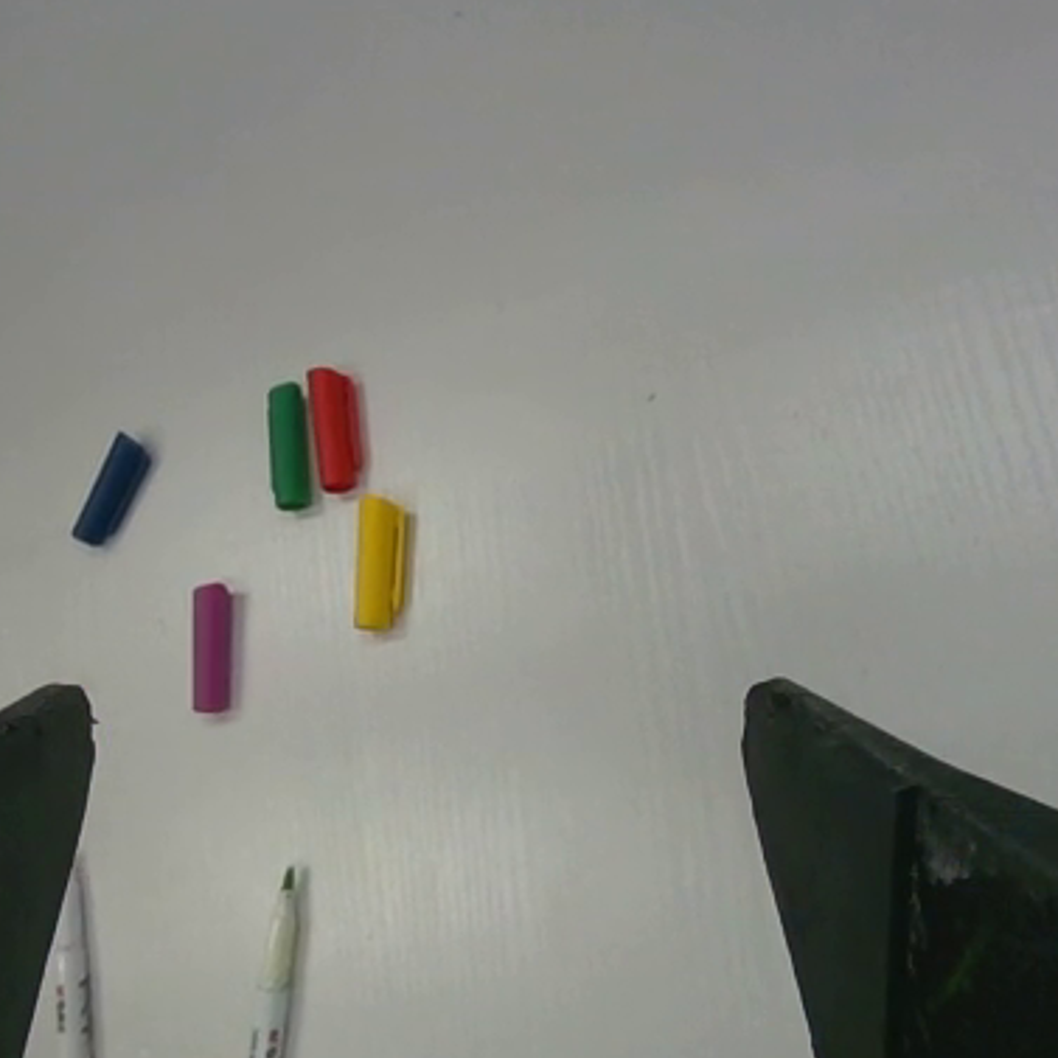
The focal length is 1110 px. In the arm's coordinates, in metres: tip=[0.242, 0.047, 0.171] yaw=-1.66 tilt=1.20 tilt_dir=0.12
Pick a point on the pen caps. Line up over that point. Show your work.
Pen caps: pixel (290, 444)
Going straight down, the gripper lands at: (712, 784)
Error right in the picture ≈ -0.128 m
Error up in the picture ≈ 0.114 m
Picture right, in the arm's axes = (cos(yaw), sin(yaw)) = (cos(-1.66), sin(-1.66)) = (-0.089, -0.996)
Picture up, in the arm's axes = (-sin(yaw), cos(yaw)) = (0.996, -0.089)
Move = error right × picture right + error up × picture up = -0.128 × (-0.089, -0.996) + 0.114 × (0.996, -0.089) = (0.125, 0.117) m
New position = tip + move = (0.242, 0.047) + (0.125, 0.117) = (0.367, 0.164) m
Length of the move = √(0.125² + 0.117²) = 0.171 m
Lined up to begin with (within 0.02 m)? 0.171 ≥ 0.02, so no
